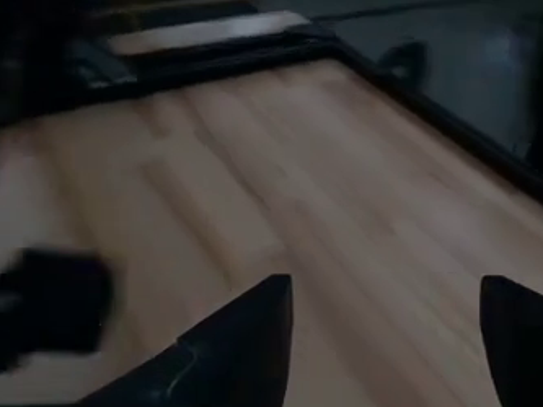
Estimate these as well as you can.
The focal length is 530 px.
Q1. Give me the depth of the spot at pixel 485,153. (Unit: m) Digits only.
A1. 0.556

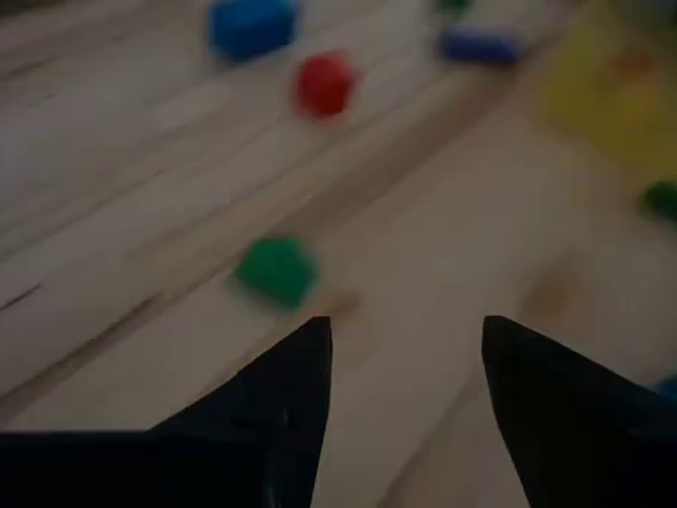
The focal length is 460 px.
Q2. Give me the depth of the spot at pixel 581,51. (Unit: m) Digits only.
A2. 0.342

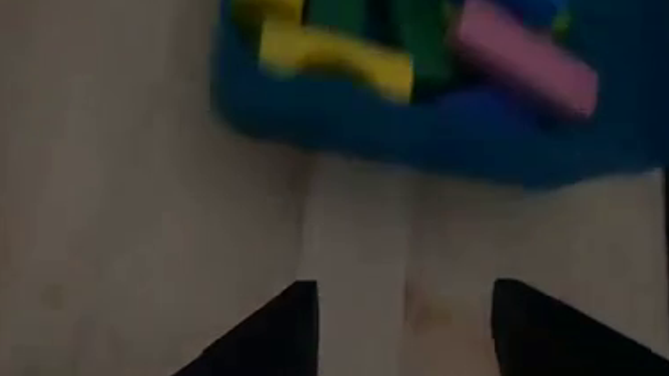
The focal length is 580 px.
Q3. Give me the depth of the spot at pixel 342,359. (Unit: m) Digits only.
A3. 0.218

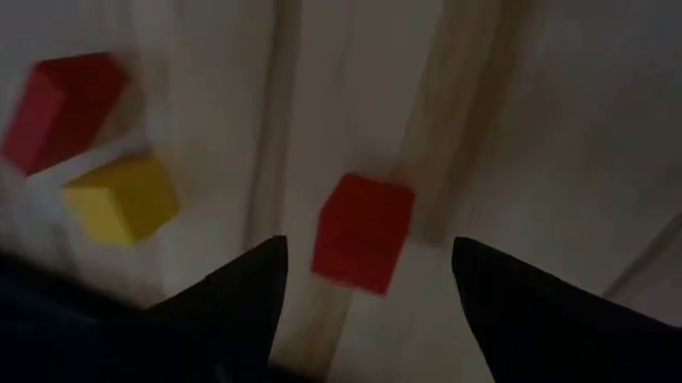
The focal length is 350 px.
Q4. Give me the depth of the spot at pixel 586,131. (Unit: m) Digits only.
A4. 0.107

